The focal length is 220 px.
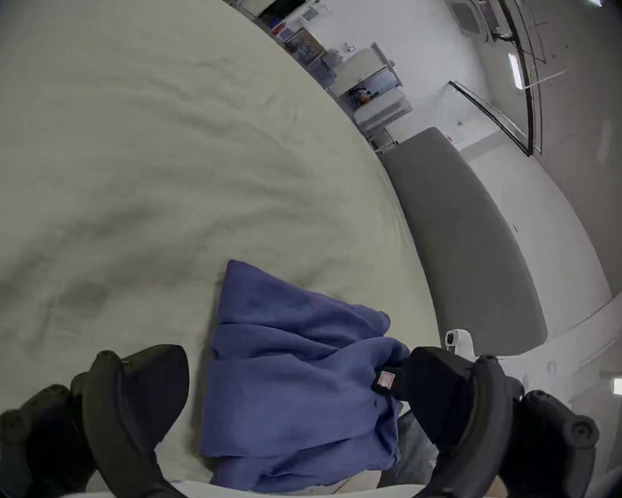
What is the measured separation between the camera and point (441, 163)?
114.8cm

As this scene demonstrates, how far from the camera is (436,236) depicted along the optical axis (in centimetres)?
103.4

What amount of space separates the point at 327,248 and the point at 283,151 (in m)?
0.166

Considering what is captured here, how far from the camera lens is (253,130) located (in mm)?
281

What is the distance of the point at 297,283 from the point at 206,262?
104mm

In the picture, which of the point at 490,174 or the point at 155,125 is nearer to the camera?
the point at 155,125

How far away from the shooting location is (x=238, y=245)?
187 mm

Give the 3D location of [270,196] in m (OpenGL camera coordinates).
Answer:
(-0.047, 0.062, -0.254)

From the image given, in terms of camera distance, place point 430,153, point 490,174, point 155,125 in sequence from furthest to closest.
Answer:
point 490,174 → point 430,153 → point 155,125

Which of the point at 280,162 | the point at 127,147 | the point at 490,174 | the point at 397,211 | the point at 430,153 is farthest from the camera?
the point at 490,174

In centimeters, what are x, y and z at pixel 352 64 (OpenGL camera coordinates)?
(134.2, 569.1, -525.4)

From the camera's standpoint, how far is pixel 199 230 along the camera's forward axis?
16.0 cm

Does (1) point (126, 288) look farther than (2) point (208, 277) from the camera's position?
No

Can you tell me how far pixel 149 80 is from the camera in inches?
6.05

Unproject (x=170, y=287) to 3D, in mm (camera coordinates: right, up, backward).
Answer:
(-92, -26, -126)

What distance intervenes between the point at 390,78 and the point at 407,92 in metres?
0.794

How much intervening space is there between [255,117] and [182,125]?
156 mm

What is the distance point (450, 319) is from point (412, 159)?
1022mm

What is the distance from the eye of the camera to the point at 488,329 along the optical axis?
0.719m

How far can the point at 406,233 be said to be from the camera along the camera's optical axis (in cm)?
99.7

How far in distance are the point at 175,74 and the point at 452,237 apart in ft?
3.902

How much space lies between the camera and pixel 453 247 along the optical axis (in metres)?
0.953

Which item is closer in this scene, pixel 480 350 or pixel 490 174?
pixel 480 350
